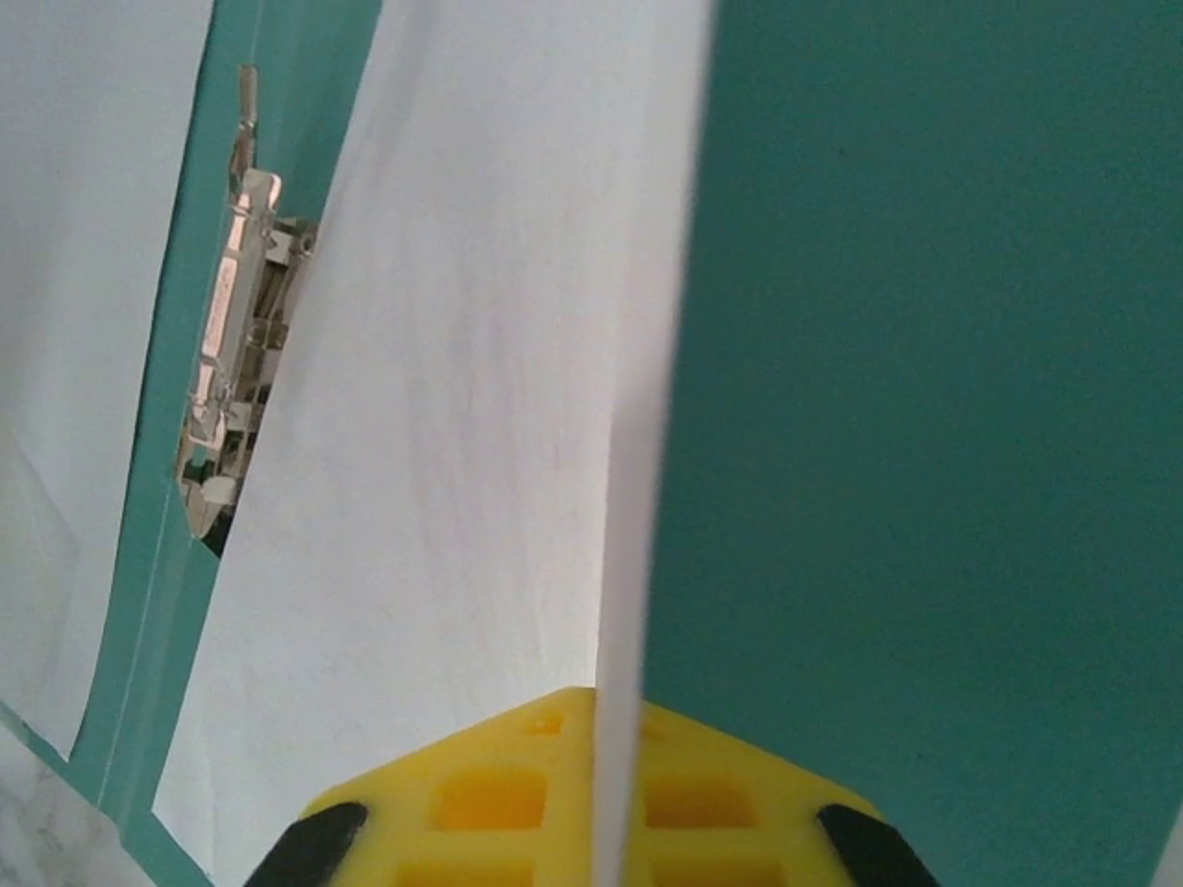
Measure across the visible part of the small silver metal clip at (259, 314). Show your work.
Real size ~ 2.1 cm
Edge pixels: (209, 306), (290, 319)
Size in pixels = sqrt((290 - 209)**2 + (319 - 306)**2) = 82 px
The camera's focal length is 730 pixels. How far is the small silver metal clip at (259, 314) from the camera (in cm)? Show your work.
Depth = focal length * real size / size in pixels = 730 * 2.1 / 82 = 18.7 cm
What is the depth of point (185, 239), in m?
0.23
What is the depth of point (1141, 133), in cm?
11.0
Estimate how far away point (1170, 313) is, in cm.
10.8
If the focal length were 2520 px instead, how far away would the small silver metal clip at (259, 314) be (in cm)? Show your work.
Depth = focal length * real size / size in pixels = 2520 * 2.1 / 82 = 64.5 cm
